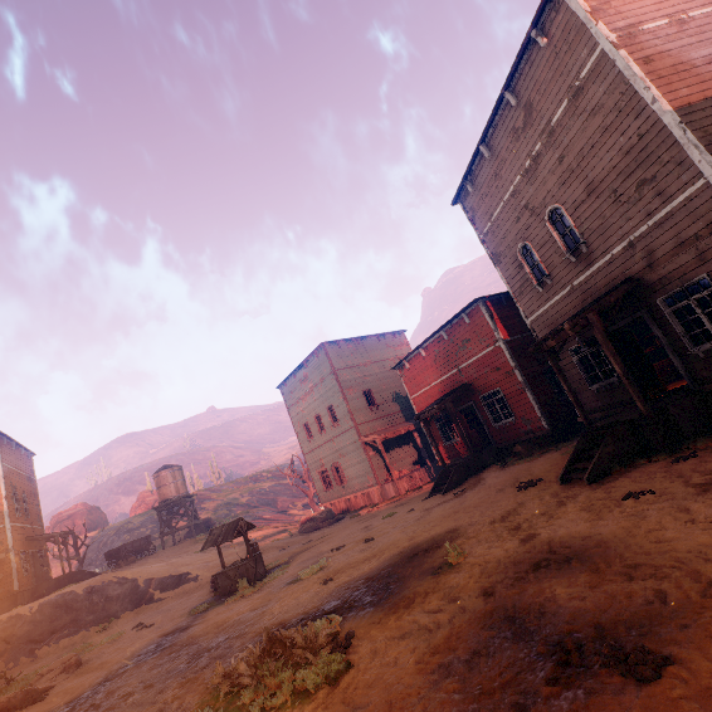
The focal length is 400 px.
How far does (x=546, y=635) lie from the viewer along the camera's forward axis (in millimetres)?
4503

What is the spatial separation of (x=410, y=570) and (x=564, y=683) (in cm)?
525

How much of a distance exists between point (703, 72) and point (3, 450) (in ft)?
127

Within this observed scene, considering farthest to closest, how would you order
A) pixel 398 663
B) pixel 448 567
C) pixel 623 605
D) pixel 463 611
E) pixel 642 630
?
pixel 448 567
pixel 463 611
pixel 398 663
pixel 623 605
pixel 642 630

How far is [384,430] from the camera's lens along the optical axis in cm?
2626

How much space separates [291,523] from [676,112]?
35.2 meters

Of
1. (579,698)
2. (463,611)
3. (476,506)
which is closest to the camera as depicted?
(579,698)

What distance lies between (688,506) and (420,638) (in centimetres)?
447

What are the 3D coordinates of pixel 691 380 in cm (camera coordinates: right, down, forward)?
(838, 61, 1047)

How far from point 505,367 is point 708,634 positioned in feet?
48.2

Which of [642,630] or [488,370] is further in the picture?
[488,370]

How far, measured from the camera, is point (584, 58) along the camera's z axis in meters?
10.1

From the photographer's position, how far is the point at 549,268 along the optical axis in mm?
13872

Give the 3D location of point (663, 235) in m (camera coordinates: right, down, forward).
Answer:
(7.29, -2.86, 9.86)

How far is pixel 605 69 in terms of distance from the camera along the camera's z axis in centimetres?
970

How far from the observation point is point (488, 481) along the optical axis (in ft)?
49.5

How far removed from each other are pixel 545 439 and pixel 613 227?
889 cm

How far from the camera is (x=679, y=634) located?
374cm

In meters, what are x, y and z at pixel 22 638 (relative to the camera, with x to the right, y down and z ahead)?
(-15.82, 13.36, 18.50)

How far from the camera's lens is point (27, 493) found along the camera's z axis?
1156 inches

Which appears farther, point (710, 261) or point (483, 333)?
point (483, 333)

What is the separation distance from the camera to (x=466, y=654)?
4.75 m
